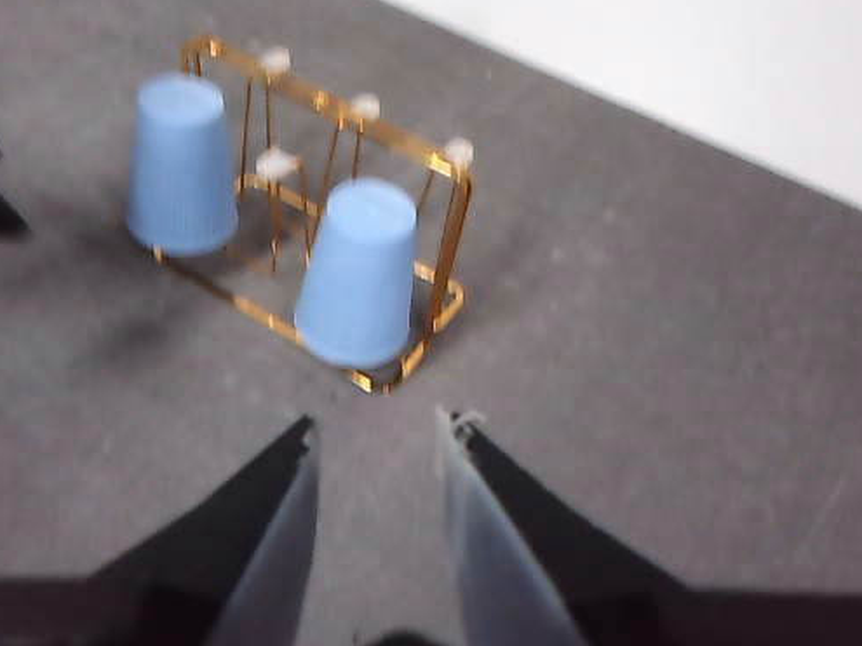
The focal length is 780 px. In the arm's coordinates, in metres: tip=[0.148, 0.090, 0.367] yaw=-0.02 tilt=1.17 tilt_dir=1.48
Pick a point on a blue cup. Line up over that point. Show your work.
Blue cup: at (180, 197)
Going straight down, the gripper lands: below the picture
Offset right in the picture ≈ -0.103 m
Offset up in the picture ≈ 0.341 m
Picture right, in the arm's axes = (cos(yaw), sin(yaw)) = (cos(-0.02), sin(-0.02)) = (1.000, -0.020)
Picture up, in the arm's axes = (-sin(yaw), cos(yaw)) = (0.020, 1.000)
Move = offset right × picture right + offset up × picture up = -0.103 × (1.000, -0.020) + 0.341 × (0.020, 1.000) = (-0.096, 0.343) m
Target = tip + move = (0.148, 0.090) + (-0.096, 0.343) = (0.052, 0.433) m
Length of the move = √((-0.096)² + 0.343²) = 0.356 m
Lined up before moving (within 0.02 m)? 0.356 ≥ 0.02, so no
